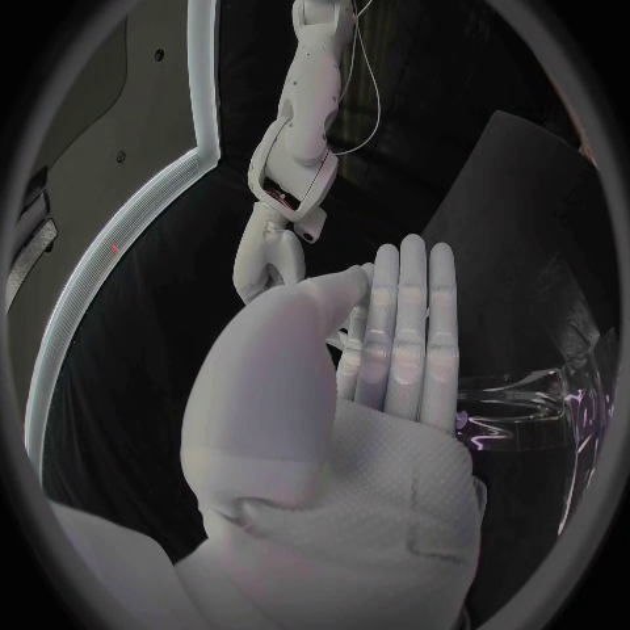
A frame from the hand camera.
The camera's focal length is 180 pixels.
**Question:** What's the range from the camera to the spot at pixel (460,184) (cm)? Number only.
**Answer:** 35.2

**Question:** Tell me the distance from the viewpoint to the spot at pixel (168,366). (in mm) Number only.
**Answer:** 650

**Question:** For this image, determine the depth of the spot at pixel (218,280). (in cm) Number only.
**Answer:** 86.4

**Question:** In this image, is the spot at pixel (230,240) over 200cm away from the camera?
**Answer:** Nope.

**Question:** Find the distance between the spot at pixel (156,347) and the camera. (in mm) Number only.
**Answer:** 660

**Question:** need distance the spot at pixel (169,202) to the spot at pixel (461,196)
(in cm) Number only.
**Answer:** 172.0

